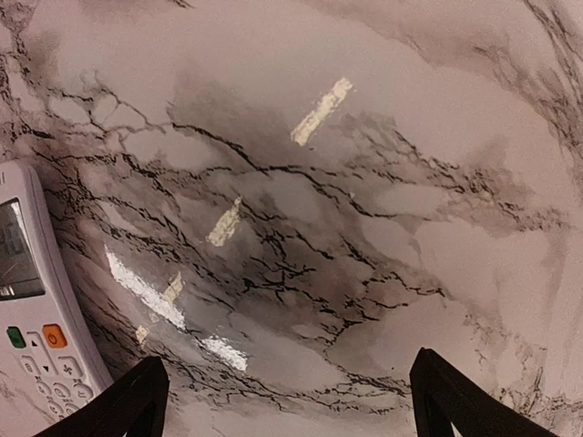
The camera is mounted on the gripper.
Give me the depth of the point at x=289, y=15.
Approximately 96 millimeters.
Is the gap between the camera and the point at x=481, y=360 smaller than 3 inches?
No.
